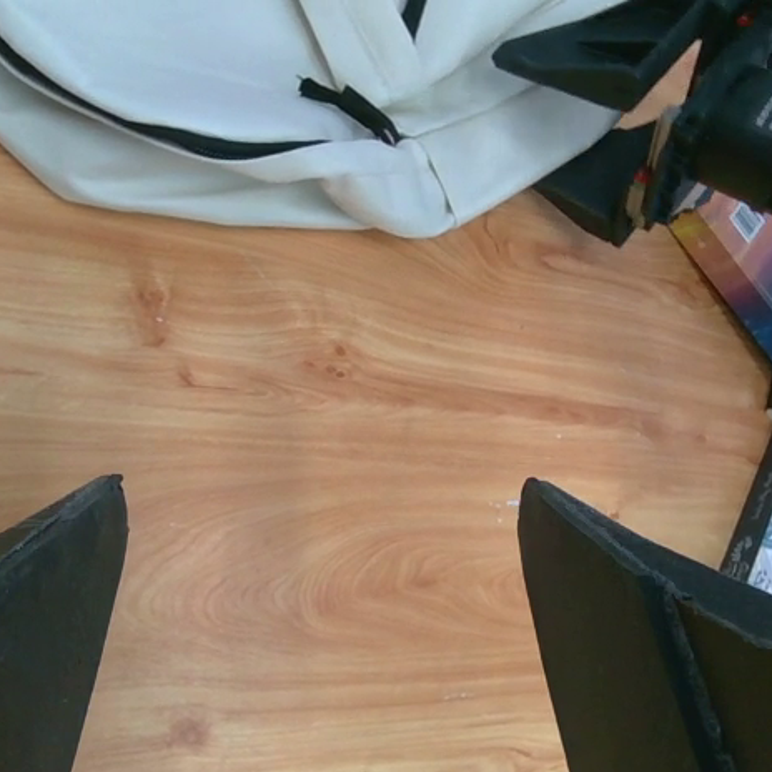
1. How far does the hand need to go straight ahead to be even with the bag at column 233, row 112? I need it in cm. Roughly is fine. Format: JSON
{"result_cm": 18}
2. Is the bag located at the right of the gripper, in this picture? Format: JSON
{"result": false}
